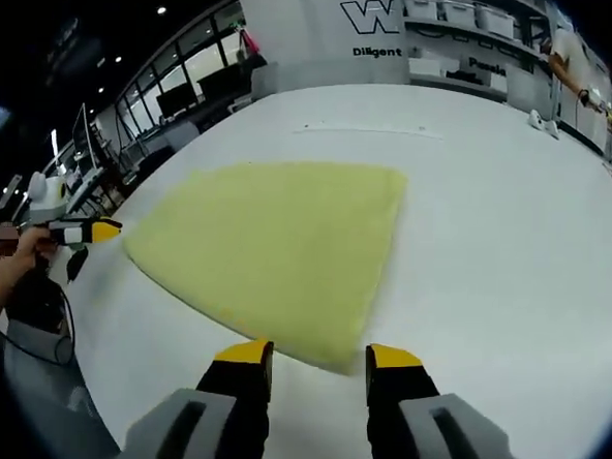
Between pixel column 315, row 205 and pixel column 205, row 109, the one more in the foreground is pixel column 315, row 205.
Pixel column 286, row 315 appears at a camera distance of 0.15 m.
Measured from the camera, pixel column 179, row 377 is 0.12 m away.
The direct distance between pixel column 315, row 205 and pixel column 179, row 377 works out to 0.21 m.
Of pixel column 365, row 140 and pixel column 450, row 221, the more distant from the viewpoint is pixel column 365, row 140.
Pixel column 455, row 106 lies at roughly 0.43 m from the camera.
